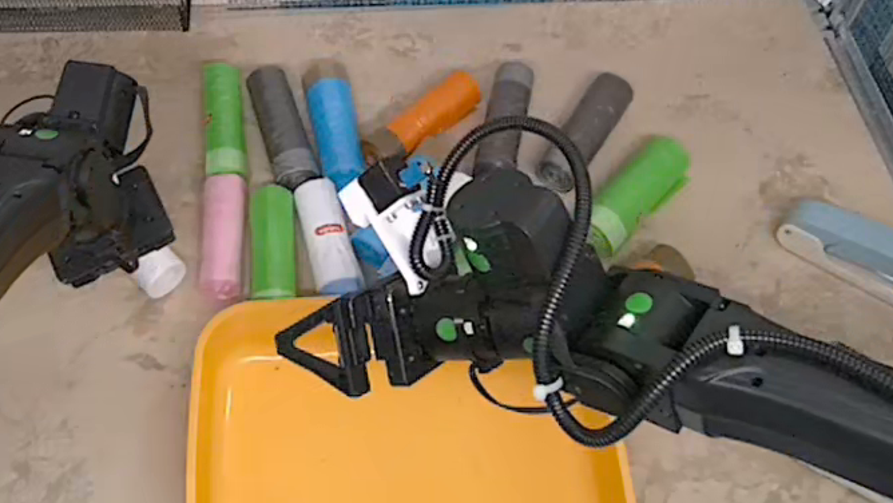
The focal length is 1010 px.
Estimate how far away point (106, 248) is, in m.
0.815
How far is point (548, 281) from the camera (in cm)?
59.4
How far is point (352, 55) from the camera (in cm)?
119.8
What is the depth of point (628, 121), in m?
1.120
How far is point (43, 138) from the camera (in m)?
0.684
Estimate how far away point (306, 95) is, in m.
1.131
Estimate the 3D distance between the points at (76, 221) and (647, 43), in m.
0.771
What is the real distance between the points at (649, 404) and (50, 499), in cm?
55.4
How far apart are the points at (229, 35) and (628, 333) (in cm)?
73.0
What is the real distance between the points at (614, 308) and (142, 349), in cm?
50.9
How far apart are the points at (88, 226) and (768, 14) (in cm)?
88.4
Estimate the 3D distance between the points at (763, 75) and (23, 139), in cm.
86.7
